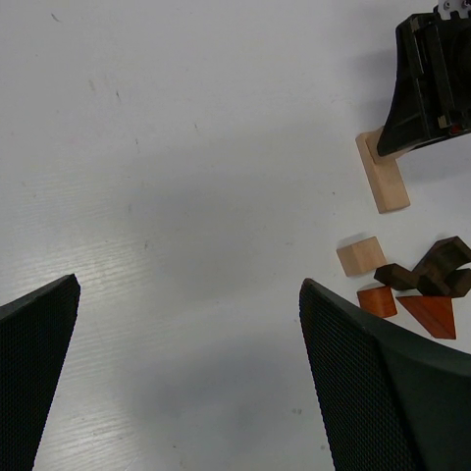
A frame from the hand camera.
How far in the gripper's pointing direction does the tan cube seen at (361, 257) lie beyond the fingertips?

14.0 cm in the pointing direction.

Looking at the gripper, is the tan cube seen at (361, 257) off to its left or its right?

The answer is right.

